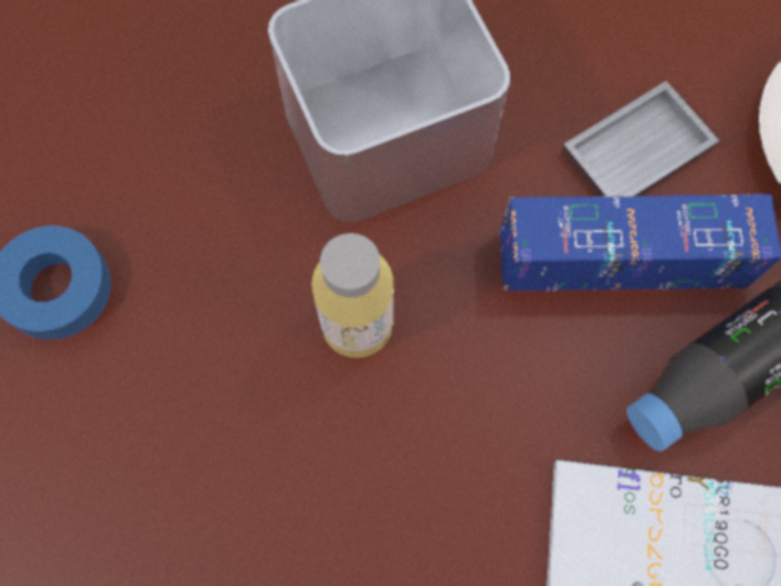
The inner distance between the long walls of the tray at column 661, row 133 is 45 mm.
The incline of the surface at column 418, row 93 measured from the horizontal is 0 degrees.
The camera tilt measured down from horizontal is 71 degrees.
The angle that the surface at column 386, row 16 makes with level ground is 90 degrees.
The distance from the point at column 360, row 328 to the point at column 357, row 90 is 193 mm.
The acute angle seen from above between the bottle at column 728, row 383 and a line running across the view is 34 degrees.
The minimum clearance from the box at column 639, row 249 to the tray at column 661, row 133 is 11 mm.
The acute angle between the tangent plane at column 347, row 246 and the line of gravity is 90 degrees.
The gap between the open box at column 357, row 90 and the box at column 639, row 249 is 42 mm.
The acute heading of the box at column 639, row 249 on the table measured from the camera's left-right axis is 1 degree.
